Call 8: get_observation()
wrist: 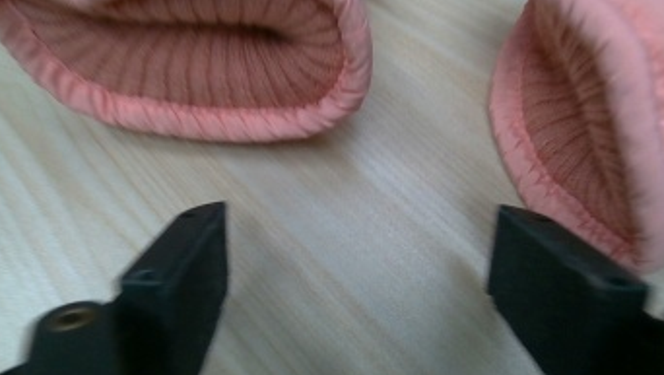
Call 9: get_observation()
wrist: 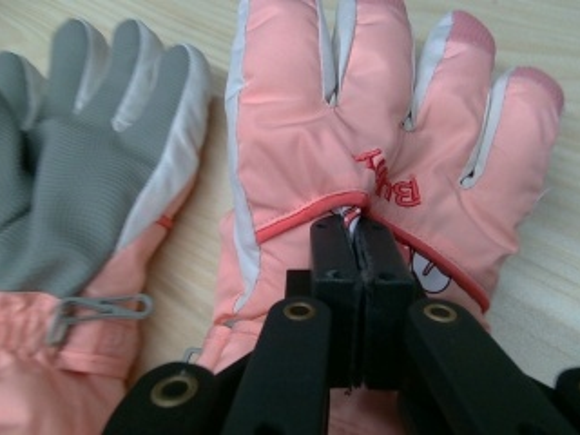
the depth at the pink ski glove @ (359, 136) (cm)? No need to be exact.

11

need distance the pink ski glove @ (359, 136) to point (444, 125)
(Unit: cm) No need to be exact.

3

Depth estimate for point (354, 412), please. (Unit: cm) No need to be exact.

8

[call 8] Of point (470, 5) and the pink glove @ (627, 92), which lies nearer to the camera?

pink glove @ (627, 92)

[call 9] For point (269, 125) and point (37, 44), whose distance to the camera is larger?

point (37, 44)

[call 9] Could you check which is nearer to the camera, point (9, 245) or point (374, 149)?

point (374, 149)

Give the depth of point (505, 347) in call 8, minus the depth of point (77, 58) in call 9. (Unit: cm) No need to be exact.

-9

